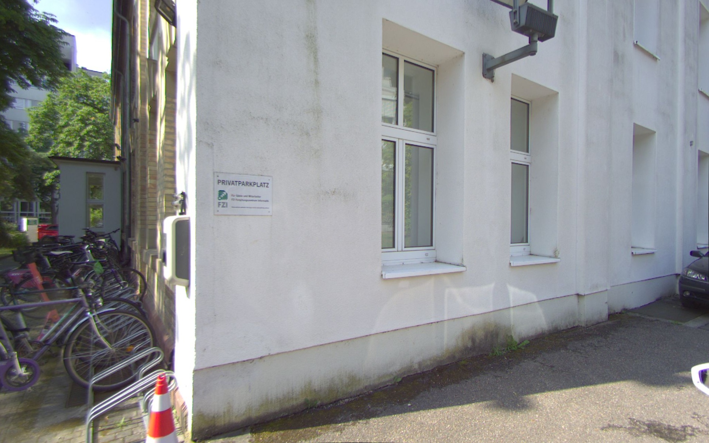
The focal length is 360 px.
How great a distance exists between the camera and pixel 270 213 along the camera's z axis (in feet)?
11.1

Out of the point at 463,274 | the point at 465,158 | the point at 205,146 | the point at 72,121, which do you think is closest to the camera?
the point at 463,274

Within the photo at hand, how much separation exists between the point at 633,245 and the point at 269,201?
22.3ft

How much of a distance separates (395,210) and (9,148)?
63.0ft

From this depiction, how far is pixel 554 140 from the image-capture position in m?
5.74

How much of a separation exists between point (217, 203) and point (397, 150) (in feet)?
10.8

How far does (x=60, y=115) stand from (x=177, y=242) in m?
33.8

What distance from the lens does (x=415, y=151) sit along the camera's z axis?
3503 millimetres

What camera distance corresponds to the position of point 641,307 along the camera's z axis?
21.9 ft

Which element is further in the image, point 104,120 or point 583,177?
point 104,120

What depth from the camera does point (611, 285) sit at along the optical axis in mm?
5931

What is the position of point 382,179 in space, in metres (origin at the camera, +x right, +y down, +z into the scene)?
(0.23, -0.38, 3.29)

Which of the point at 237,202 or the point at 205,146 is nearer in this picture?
the point at 237,202

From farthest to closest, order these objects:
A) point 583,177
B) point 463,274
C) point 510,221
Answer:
1. point 583,177
2. point 510,221
3. point 463,274

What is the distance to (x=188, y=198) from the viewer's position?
704 cm

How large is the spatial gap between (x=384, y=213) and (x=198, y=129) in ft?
16.1

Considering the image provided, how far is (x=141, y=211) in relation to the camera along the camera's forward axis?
1526 cm

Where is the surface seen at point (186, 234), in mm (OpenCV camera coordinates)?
(-3356, 198, 7141)

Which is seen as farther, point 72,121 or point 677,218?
point 72,121

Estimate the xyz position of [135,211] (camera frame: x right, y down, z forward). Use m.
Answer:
(-9.23, -0.51, 15.14)

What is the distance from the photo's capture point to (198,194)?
6.70m

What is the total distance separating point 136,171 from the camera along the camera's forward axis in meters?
15.1

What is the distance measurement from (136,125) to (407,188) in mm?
20579
